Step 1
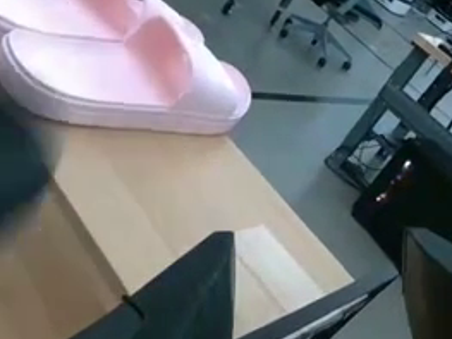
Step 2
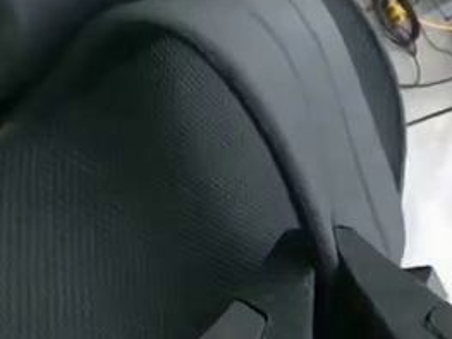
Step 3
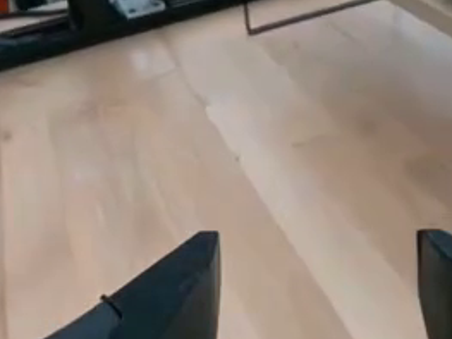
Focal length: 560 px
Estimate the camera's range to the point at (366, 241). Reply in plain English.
0.37 metres.

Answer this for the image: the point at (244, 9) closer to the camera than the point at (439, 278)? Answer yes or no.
no

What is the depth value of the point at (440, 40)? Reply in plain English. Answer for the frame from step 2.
2.36 metres from the camera.

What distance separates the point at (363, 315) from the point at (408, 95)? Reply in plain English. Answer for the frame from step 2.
Around 2.15 metres.

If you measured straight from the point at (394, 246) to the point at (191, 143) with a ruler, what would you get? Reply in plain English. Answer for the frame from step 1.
approx 2.25 metres

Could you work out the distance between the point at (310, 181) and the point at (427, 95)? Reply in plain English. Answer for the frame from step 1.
Close to 0.81 metres.

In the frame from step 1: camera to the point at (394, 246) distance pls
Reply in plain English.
2.54 metres, roughly.

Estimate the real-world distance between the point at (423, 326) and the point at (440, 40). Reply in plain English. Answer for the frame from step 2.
My estimate is 2.54 metres.

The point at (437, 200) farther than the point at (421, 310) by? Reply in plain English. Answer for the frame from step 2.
Roughly 1.96 metres.

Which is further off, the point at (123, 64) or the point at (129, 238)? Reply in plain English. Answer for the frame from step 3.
The point at (123, 64) is the farther one.

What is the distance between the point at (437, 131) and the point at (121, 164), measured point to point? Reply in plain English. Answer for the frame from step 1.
Looks like 2.48 metres.

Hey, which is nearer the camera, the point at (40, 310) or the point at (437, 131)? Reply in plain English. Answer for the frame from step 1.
The point at (40, 310) is closer.

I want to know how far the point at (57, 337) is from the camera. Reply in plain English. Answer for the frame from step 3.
Close to 0.07 metres.

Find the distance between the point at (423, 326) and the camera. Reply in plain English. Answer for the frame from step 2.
Depth: 0.07 metres.

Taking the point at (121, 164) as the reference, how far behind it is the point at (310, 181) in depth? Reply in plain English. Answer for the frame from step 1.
That's about 2.35 metres.

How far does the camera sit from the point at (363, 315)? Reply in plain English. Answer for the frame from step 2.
It's about 0.07 metres away.

